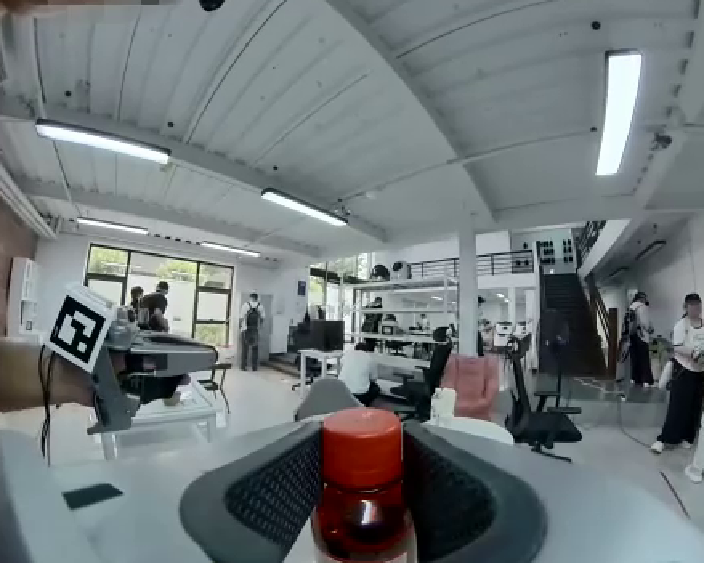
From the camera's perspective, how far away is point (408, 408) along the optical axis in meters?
2.859

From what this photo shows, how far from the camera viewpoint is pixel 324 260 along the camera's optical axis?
17.250ft

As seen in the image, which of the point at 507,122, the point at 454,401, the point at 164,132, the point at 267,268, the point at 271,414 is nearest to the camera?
the point at 454,401

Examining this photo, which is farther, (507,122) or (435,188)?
(435,188)

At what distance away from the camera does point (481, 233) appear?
333.1cm

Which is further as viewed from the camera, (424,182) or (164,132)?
(424,182)

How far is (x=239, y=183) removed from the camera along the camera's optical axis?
2.566 meters

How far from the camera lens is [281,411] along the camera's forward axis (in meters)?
3.081

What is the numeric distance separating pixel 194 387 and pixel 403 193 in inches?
117.73

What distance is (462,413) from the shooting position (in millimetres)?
2180

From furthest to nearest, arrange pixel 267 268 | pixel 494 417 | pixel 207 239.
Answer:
pixel 267 268
pixel 207 239
pixel 494 417

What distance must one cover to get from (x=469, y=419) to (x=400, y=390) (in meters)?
1.413

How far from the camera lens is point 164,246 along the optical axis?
4.776 m

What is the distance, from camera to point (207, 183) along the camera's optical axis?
287.7 cm

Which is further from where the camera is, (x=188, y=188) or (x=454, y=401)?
(x=188, y=188)

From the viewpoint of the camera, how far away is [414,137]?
2.022 m

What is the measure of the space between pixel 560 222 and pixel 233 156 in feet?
13.092

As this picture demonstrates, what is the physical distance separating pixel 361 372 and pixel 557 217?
3.273 metres

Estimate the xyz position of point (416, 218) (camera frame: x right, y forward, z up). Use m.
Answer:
(1.001, 3.736, 0.998)

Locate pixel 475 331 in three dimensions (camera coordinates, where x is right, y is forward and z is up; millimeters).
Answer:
(1745, 3139, -681)

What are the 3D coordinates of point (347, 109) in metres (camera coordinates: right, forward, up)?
(-0.050, 1.783, 1.389)

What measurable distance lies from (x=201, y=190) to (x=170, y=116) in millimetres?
1426

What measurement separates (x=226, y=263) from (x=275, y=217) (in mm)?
2347
